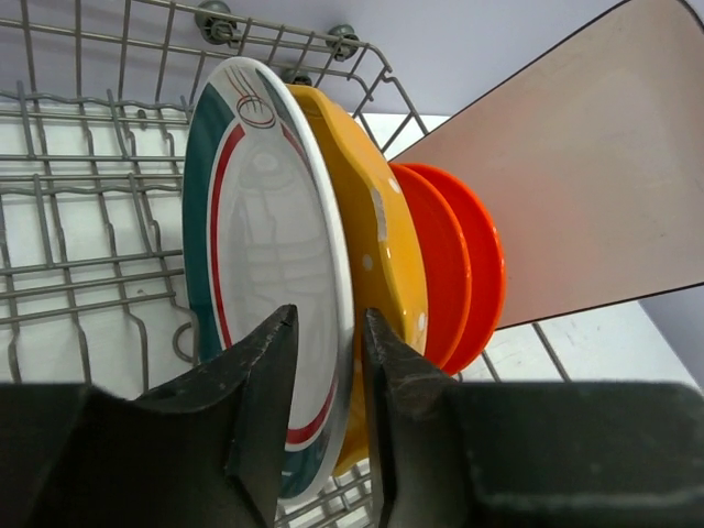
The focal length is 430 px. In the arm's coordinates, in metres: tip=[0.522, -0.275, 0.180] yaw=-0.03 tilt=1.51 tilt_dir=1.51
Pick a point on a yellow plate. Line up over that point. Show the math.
Yellow plate: at (387, 270)
Where the gripper would land: (328, 316)
Error right in the picture ~ 0.012 m
Error up in the picture ~ 0.010 m
Picture right, in the arm's axes = (cos(yaw), sin(yaw)) = (cos(-0.03), sin(-0.03)) = (1.000, -0.030)
Picture up, in the arm's axes = (-sin(yaw), cos(yaw)) = (0.030, 1.000)
Move = error right * picture right + error up * picture up = 0.012 * (1.000, -0.030) + 0.010 * (0.030, 1.000) = (0.012, 0.010) m
New position = tip + move = (0.522, -0.275) + (0.012, 0.010) = (0.534, -0.265) m
Length of the move = sqrt(0.012**2 + 0.010**2) = 0.016 m
Lined up before the move (within 0.02 m)? 0.016 < 0.02, so yes
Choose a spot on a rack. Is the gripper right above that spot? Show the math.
Rack: at (94, 307)
Where the gripper would land: (328, 316)
Error right in the picture ~ -0.091 m
Error up in the picture ~ 0.060 m
Picture right, in the arm's axes = (cos(yaw), sin(yaw)) = (cos(-0.03), sin(-0.03)) = (1.000, -0.030)
Picture up, in the arm's axes = (-sin(yaw), cos(yaw)) = (0.030, 1.000)
Move = error right * picture right + error up * picture up = -0.091 * (1.000, -0.030) + 0.060 * (0.030, 1.000) = (-0.089, 0.063) m
New position = tip + move = (0.522, -0.275) + (-0.089, 0.063) = (0.433, -0.212) m
Length of the move = sqrt((-0.089)**2 + 0.063**2) = 0.109 m
Lined up (within 0.02 m)? 0.109 >= 0.02, so no
